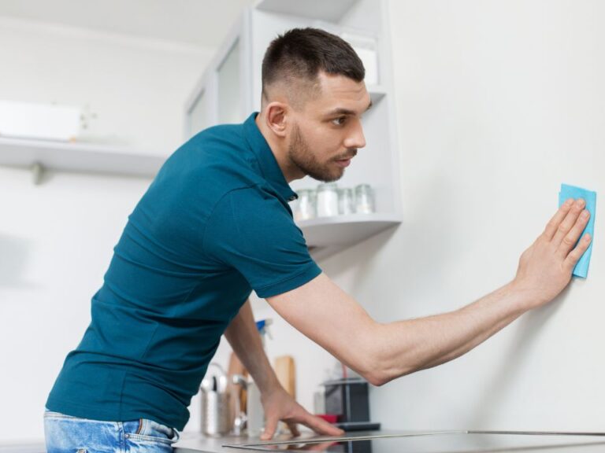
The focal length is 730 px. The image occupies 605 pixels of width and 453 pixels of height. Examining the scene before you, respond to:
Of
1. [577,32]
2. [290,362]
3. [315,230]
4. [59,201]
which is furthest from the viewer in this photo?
[59,201]

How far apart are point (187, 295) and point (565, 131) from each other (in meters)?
0.69

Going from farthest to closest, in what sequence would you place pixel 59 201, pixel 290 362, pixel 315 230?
pixel 59 201 > pixel 290 362 > pixel 315 230

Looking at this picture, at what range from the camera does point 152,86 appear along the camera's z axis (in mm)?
3052

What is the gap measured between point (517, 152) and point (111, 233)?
6.23 ft

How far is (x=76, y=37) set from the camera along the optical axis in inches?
118

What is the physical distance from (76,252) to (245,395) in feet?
3.22

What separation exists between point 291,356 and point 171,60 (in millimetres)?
1450

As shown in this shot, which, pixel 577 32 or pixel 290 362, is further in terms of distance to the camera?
pixel 290 362

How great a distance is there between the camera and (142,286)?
1.23 m

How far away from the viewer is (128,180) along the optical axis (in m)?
2.92

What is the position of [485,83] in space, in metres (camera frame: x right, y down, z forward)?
(0.37, -0.29, 1.44)

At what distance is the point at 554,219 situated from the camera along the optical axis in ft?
3.76

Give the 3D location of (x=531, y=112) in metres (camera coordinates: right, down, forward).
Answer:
(0.42, -0.21, 1.30)

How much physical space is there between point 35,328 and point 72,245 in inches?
13.0

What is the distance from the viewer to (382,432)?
1.58 m

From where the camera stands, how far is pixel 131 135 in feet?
9.73

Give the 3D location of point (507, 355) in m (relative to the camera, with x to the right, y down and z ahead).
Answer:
(0.38, 0.24, 1.32)

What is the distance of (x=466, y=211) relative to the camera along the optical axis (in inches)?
58.2

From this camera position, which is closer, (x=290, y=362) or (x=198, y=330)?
(x=198, y=330)

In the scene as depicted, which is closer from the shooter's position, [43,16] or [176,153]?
[176,153]

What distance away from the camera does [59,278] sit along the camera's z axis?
9.05ft

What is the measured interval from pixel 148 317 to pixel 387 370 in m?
0.42
